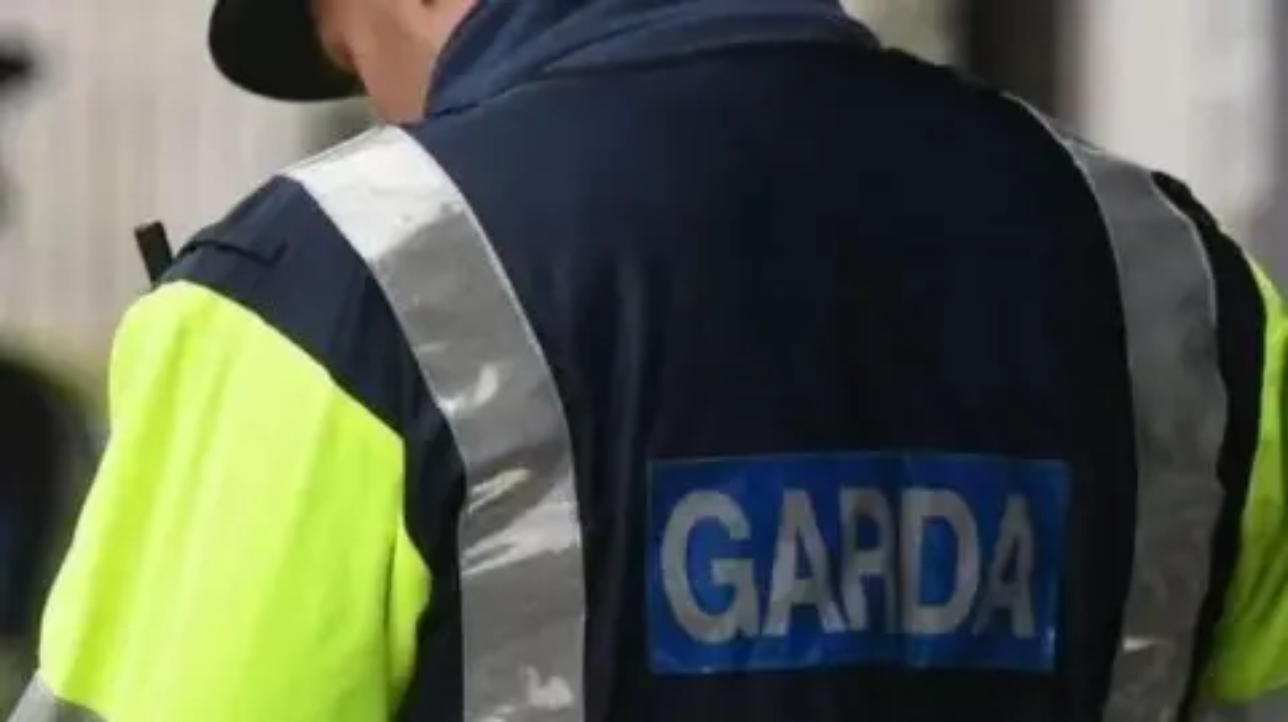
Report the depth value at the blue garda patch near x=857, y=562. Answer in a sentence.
The blue garda patch near x=857, y=562 sits 74.3 in from the camera.
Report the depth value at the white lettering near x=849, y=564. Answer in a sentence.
The white lettering near x=849, y=564 sits 74.2 in from the camera.
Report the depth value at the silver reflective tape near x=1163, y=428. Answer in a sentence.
The silver reflective tape near x=1163, y=428 sits 77.3 in from the camera.
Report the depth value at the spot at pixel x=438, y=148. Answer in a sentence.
The spot at pixel x=438, y=148 sits 72.3 in from the camera.
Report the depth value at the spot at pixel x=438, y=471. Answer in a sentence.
The spot at pixel x=438, y=471 sits 70.3 in from the camera.
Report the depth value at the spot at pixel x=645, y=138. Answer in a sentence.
The spot at pixel x=645, y=138 sits 73.3 in from the camera.
